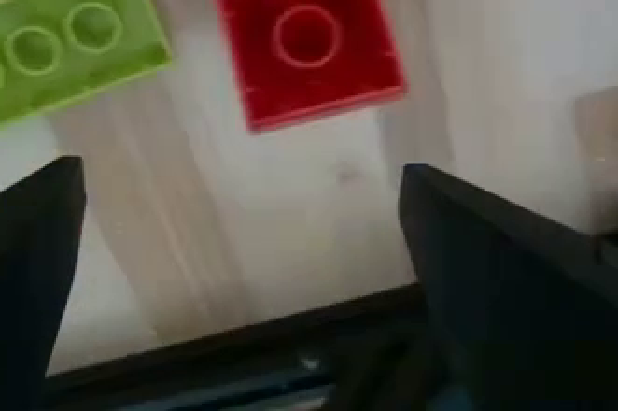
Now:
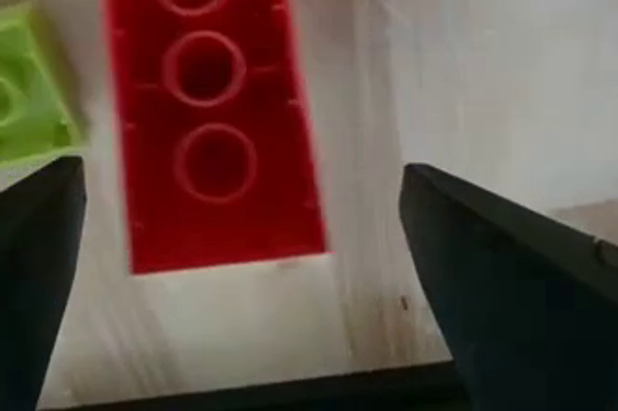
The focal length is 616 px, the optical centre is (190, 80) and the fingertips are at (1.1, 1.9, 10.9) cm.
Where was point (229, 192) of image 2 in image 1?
[320, 57]
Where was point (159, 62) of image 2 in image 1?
out of view
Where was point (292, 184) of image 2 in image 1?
[370, 42]
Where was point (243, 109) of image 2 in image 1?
out of view
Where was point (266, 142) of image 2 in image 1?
[344, 16]
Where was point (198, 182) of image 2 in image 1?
[294, 52]
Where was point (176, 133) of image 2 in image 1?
[271, 16]
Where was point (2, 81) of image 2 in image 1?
[106, 9]
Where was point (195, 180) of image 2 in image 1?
[291, 51]
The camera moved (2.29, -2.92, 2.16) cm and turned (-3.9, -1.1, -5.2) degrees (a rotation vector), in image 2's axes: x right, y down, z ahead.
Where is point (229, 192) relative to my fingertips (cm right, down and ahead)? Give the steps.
Match in image 1: (320, 57)
Lens distortion: small
With the camera's turn undone = (320, 57) rotated by (3.9, 1.1, 5.2) degrees = (336, 27)
Parallax in y = 27 - 192 = -165 px
Pixels from centre = 27 - 80 = -53 px
Depth = (focal length · move down - pixels from centre · move ahead) / parallax = (616 · (-2.92) - (-53) · 2.16) / (-165) = (-1798.72 - (-114.48)) / (-165) = -1684.24 / (-165) = 10.2 cm
Right of the camera = (x - centre x) · depth / focal length = (229 - 190) · 10.2 / 616 = 0.6 cm
Down from the camera = (y - centre y) · depth / focal length = (192 - 80) · 10.2 / 616 = 1.9 cm
From the fingertips = (right, down, depth) - fingertips = (0.6, 1.9, 10.2) - (1.1, 1.9, 10.9) = (-0.5, 0.0, -0.7) cm
Would closing now pinch that exact spot? yes
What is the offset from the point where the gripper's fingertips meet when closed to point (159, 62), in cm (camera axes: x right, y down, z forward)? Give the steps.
Match in image 1: out of view, so can't triangulate
Depth ≈ 10.7 cm
Right of the camera = (x - centre x) · depth / focal length = (159 - 190) · 10.7 / 616 = -0.5 cm
Down from the camera = (y - centre y) · depth / focal length = (62 - 80) · 10.7 / 616 = -0.3 cm
From the fingertips = (right, down, depth) - fingertips = (-0.5, -0.3, 10.7) - (1.1, 1.9, 10.9) = (-1.6, -2.2, -0.2) cm
Would closing now pinch that exact spot? no
